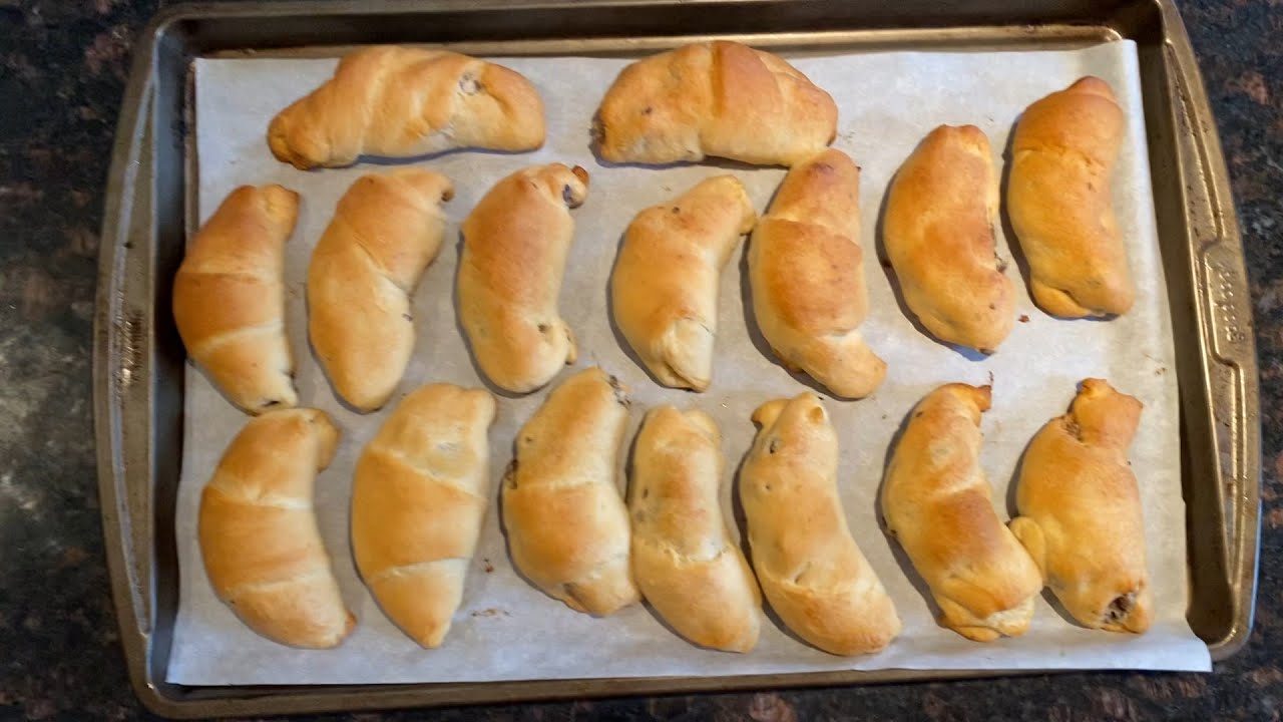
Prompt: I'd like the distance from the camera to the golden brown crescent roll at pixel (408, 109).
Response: Approximately 37.2cm

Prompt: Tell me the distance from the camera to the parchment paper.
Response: Approximately 37.5cm

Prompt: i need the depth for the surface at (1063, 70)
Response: Approximately 39.5cm

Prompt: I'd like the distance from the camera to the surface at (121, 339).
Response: Approximately 36.4cm

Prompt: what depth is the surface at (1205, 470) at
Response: Approximately 36.4cm

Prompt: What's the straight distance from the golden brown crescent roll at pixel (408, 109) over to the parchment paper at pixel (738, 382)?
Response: Approximately 16.6cm

